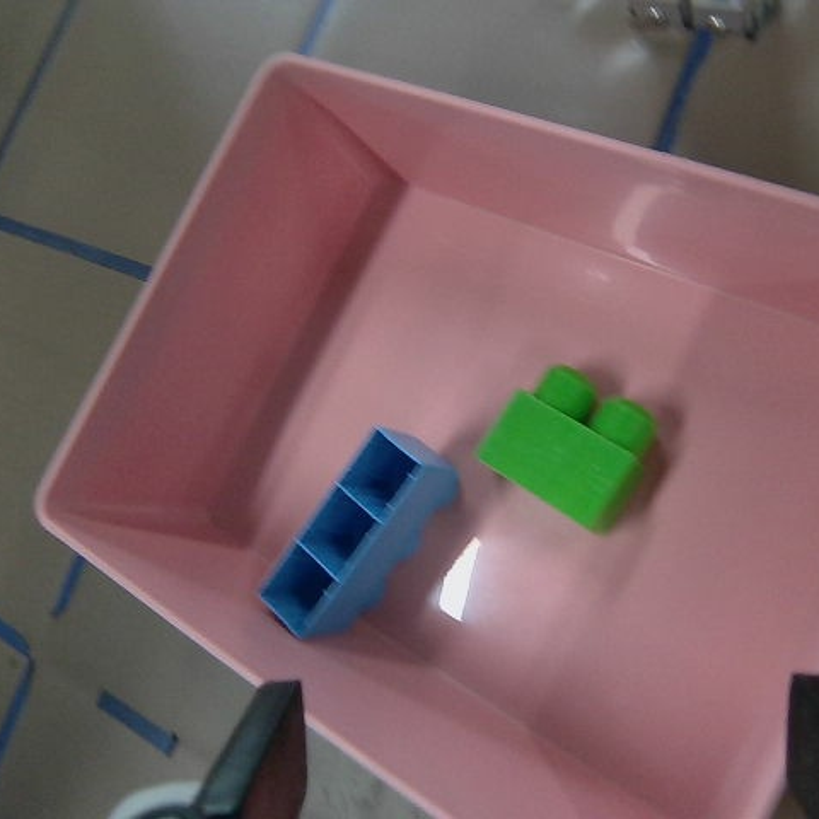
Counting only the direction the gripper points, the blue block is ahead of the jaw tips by 21.6cm.
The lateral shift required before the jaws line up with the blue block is 6.7cm to the left.
